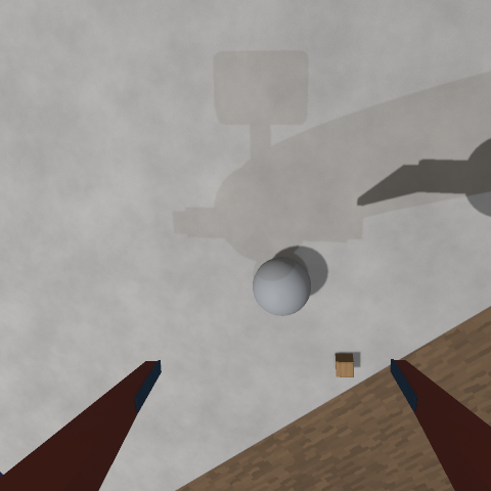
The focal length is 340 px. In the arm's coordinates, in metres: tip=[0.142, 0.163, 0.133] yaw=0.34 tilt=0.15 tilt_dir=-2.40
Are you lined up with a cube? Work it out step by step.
Cube: pixel (344, 365)
Spot straight below the gripper: (302, 241)
Gap right in the picture ≈ 0.046 m
Gap up in the picture ≈ -0.128 m
Picture right, in the arm's axes = (cos(yaw), sin(yaw)) = (cos(0.34), sin(0.34)) = (0.943, 0.333)
Picture up, in the arm's axes = (-sin(yaw), cos(yaw)) = (-0.333, 0.943)
Move = gap right × picture right + gap up × picture up = 0.046 × (0.943, 0.333) + (-0.128) × (-0.333, 0.943) = (0.086, -0.105) m
New position = tip + move = (0.142, 0.163) + (0.086, -0.105) = (0.228, 0.058) m
Length of the move = √(0.086² + (-0.105)²) = 0.136 m
Lined up (within 0.02 m)? 0.136 ≥ 0.02, so no
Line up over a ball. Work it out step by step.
Ball: pixel (281, 286)
Spot straight below the gripper: (302, 241)
Gap right in the picture ≈ -0.015 m
Gap up in the picture ≈ -0.028 m
Picture right, in the arm's axes = (cos(yaw), sin(yaw)) = (cos(0.34), sin(0.34)) = (0.943, 0.333)
Picture up, in the arm's axes = (-sin(yaw), cos(yaw)) = (-0.333, 0.943)
Move = gap right × picture right + gap up × picture up = -0.015 × (0.943, 0.333) + (-0.028) × (-0.333, 0.943) = (-0.005, -0.031) m
New position = tip + move = (0.142, 0.163) + (-0.005, -0.031) = (0.137, 0.132) m
Length of the move = √((-0.005)² + (-0.031)²) = 0.031 m
Lined up to begin with (within 0.02 m)? 0.031 ≥ 0.02, so no
